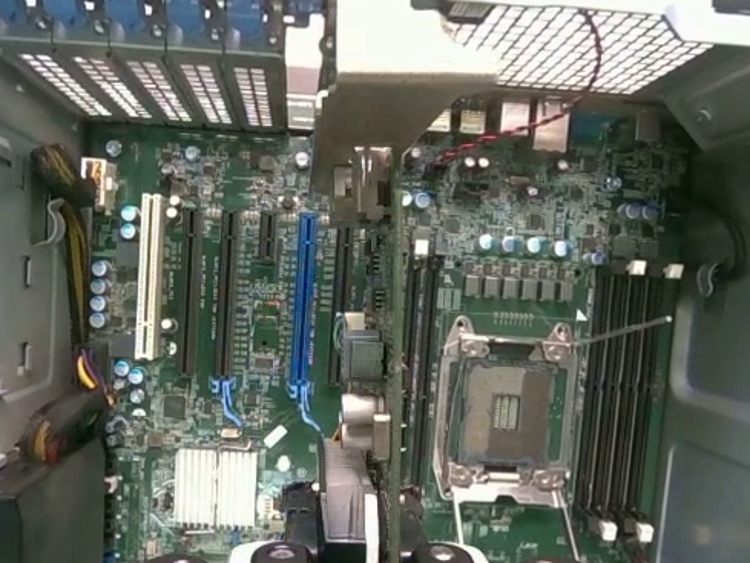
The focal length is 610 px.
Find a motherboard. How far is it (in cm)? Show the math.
Pixel: (235, 292)
Endpoints: (92, 345), (667, 345)
Apparent size = 667 - 92 = 575 px
True size ~ 31.5 cm
Distance from the camera = focal length * true size / apparent size = 610 * 31.5 / 575 = 33.4 cm
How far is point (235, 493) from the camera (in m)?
0.329
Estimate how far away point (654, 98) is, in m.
0.284
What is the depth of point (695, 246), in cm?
32.0
